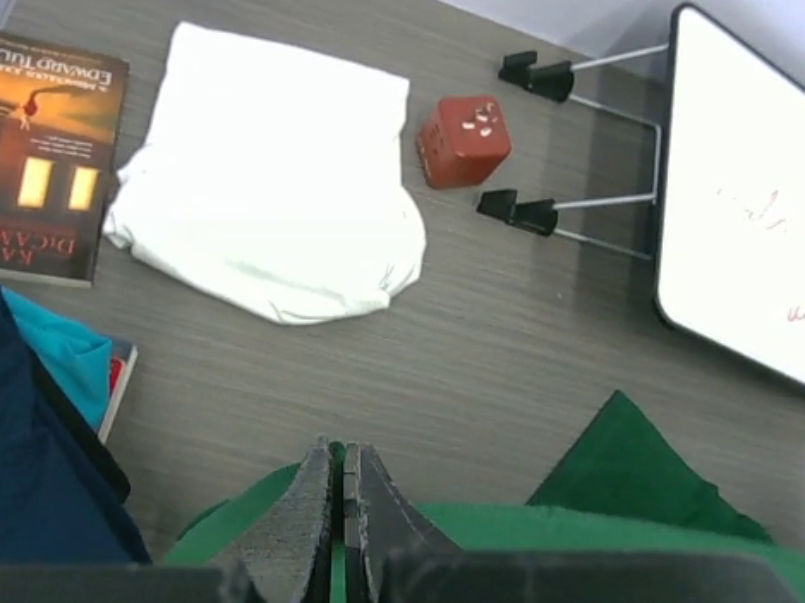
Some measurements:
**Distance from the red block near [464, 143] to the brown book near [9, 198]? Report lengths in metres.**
0.357 meters.

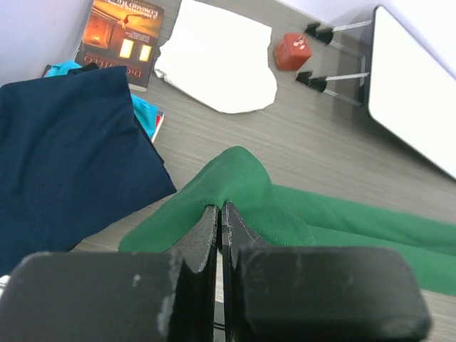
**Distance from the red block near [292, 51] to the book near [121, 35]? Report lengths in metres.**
0.344 meters.

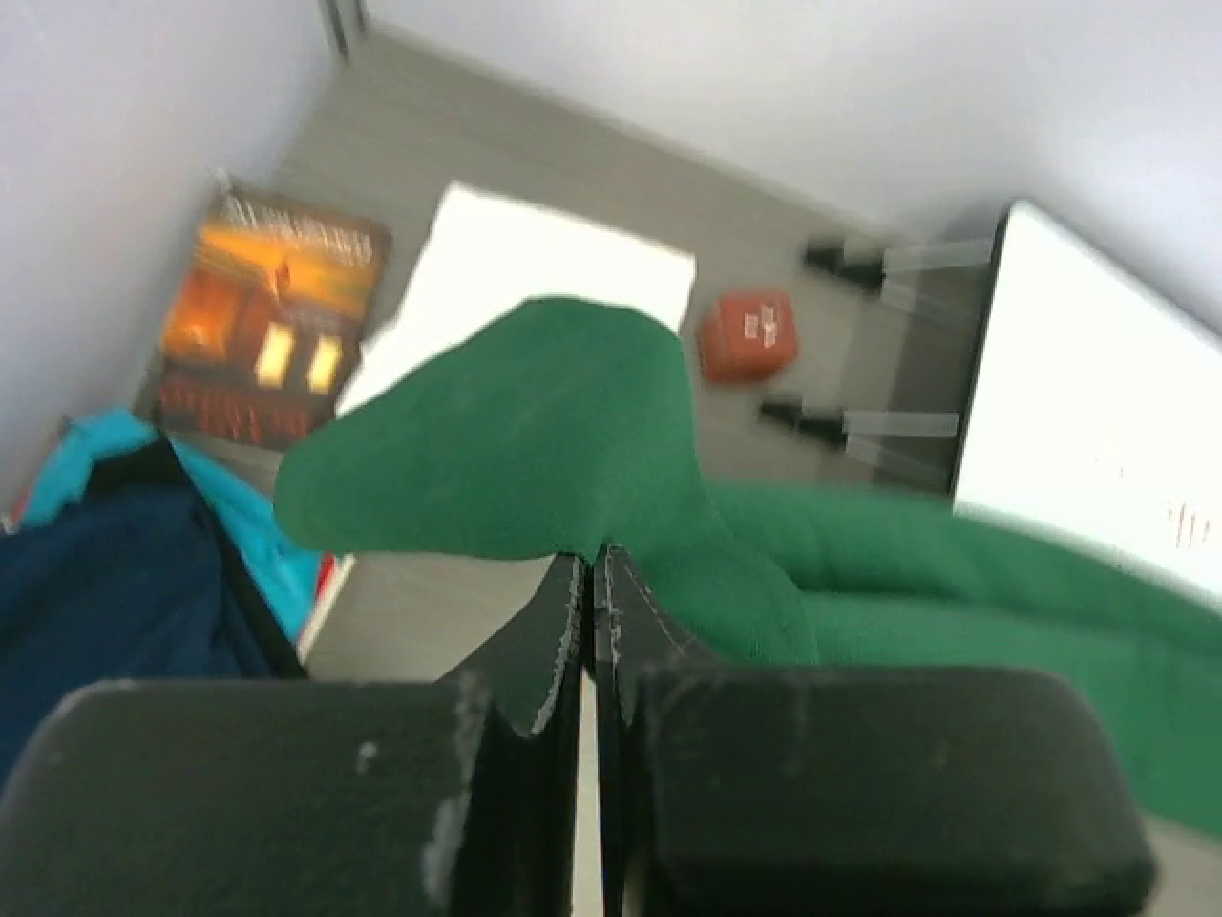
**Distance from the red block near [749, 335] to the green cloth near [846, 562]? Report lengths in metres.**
0.266 meters.

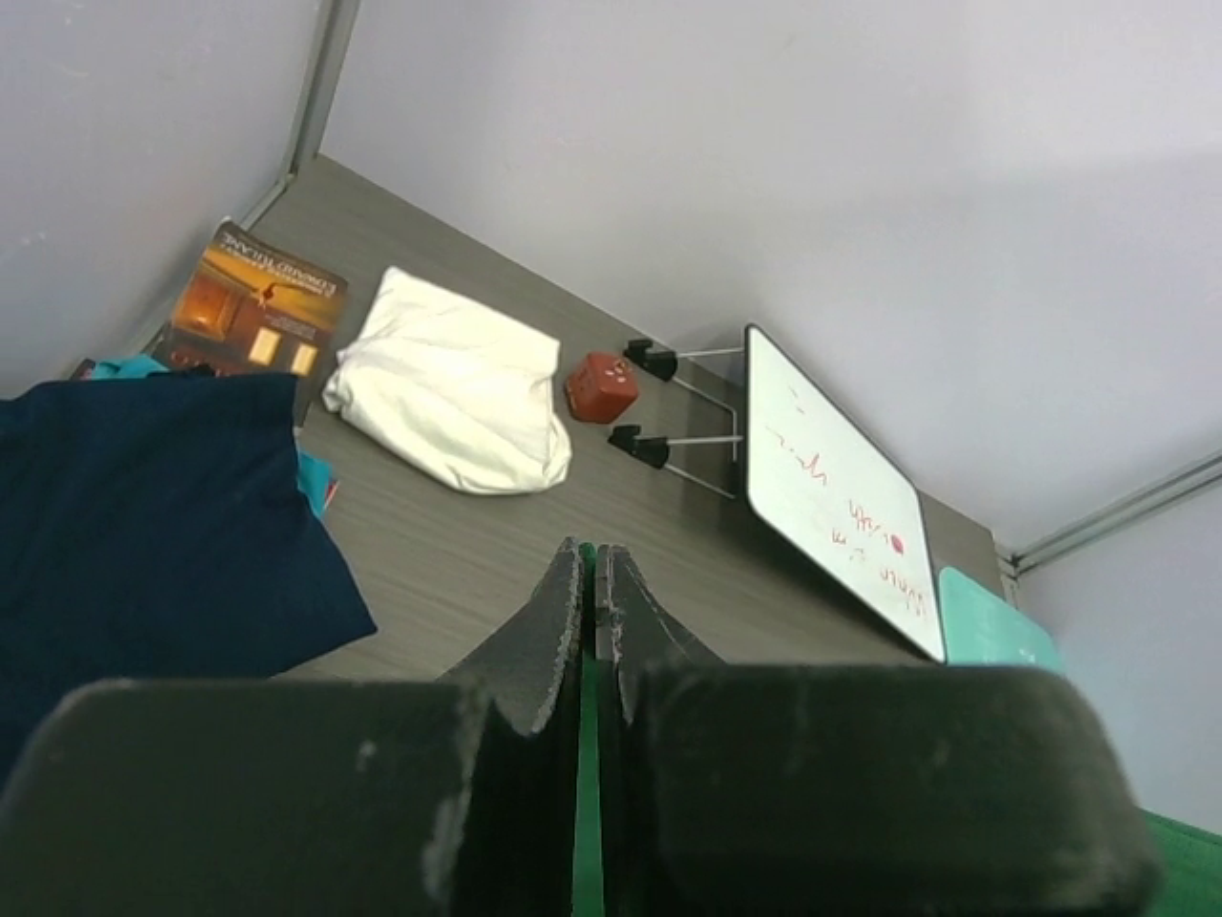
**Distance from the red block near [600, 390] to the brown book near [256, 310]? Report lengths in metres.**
0.343 meters.

